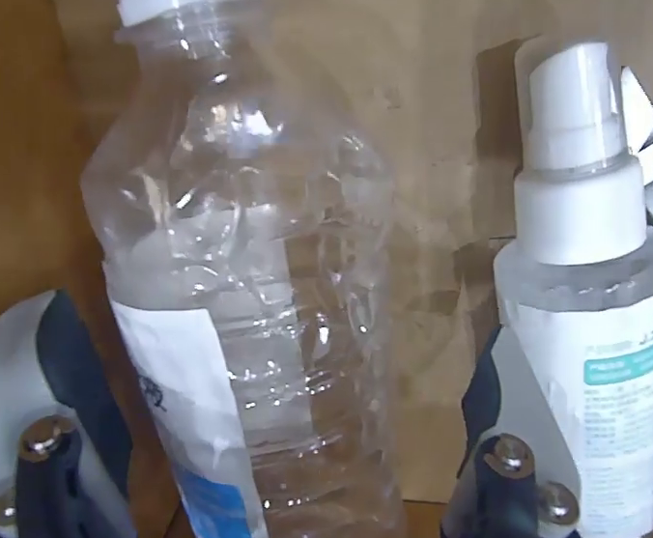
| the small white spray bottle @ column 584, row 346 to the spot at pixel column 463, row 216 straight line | 48 mm. |
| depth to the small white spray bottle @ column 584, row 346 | 103 mm. |
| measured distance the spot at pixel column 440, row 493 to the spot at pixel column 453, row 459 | 19 mm. |
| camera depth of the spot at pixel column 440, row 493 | 177 mm. |
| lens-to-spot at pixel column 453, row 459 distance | 169 mm. |
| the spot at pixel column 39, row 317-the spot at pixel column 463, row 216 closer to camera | The spot at pixel column 39, row 317. |
